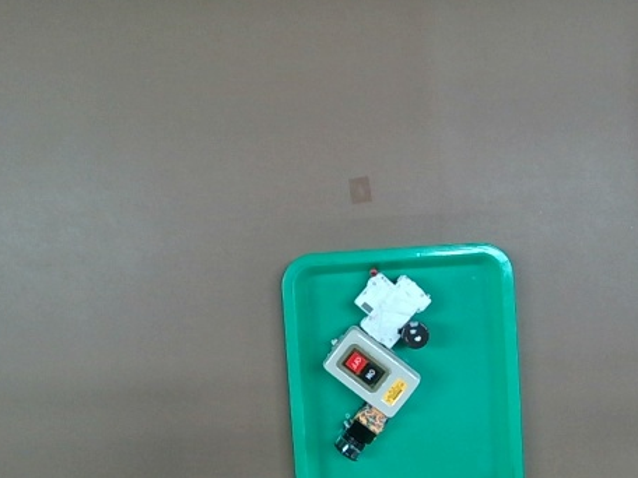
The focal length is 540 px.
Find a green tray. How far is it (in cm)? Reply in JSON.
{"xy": [451, 450], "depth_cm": 65.0}
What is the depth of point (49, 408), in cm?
64.4
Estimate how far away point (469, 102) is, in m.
0.63
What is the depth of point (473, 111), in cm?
63.5
